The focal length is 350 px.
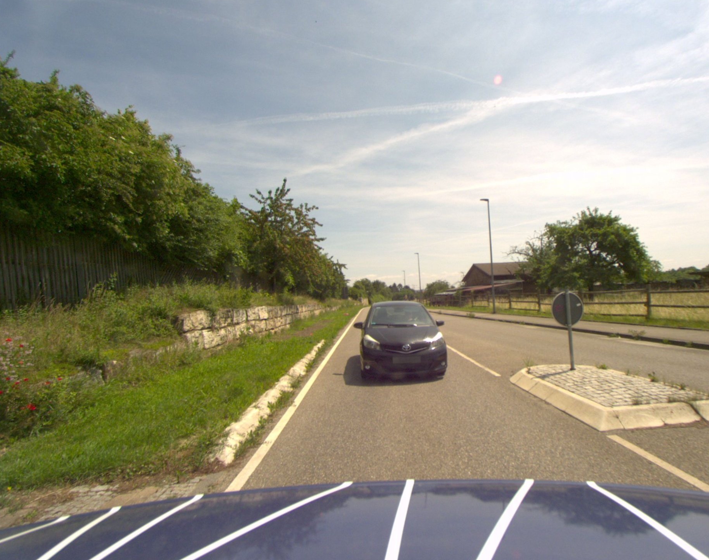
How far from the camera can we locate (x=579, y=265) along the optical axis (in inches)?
1102

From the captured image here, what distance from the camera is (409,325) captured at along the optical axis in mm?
8173

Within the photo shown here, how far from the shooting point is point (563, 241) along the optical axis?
27384 millimetres

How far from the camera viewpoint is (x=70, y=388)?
550 centimetres

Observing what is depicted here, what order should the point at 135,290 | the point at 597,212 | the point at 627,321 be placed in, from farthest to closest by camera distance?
the point at 597,212
the point at 627,321
the point at 135,290

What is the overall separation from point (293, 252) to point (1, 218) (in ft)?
50.1

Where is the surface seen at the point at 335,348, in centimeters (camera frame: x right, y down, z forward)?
(-54, 238, 1237)

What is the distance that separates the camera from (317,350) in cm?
1114

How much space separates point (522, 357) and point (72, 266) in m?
10.9

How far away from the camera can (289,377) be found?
7408 mm

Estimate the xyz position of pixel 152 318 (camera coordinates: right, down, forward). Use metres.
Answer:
(-4.56, 0.93, 9.05)

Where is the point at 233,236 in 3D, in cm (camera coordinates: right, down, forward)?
(-447, -164, 1476)

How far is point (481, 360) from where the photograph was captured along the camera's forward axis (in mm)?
8629

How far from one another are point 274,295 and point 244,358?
13293 millimetres

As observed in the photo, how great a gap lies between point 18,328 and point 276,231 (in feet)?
48.9

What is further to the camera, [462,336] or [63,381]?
[462,336]

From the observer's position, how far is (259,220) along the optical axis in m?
20.0

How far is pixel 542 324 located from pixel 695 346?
25.5ft

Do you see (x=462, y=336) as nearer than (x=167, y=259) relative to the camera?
No

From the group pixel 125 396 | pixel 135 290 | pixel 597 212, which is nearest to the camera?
pixel 125 396

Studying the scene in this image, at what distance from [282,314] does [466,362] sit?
12312mm

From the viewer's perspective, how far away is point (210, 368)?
336 inches
